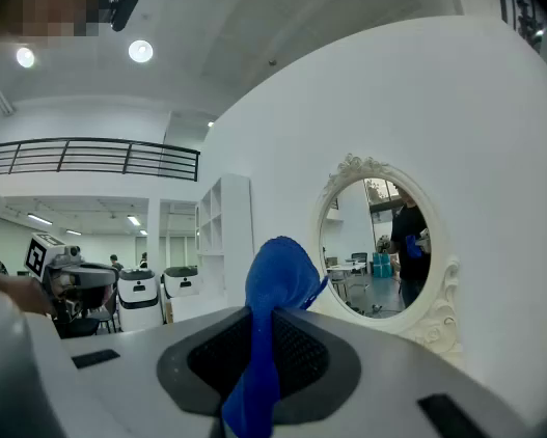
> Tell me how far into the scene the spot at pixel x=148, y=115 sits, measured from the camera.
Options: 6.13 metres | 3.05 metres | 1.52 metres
3.05 metres
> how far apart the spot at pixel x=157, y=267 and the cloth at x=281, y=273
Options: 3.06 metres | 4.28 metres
3.06 metres
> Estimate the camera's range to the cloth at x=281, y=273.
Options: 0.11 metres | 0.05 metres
0.11 metres
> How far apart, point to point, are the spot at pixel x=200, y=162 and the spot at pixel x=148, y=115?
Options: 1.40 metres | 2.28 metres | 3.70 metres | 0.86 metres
2.28 metres
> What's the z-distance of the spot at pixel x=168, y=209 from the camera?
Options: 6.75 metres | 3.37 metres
3.37 metres
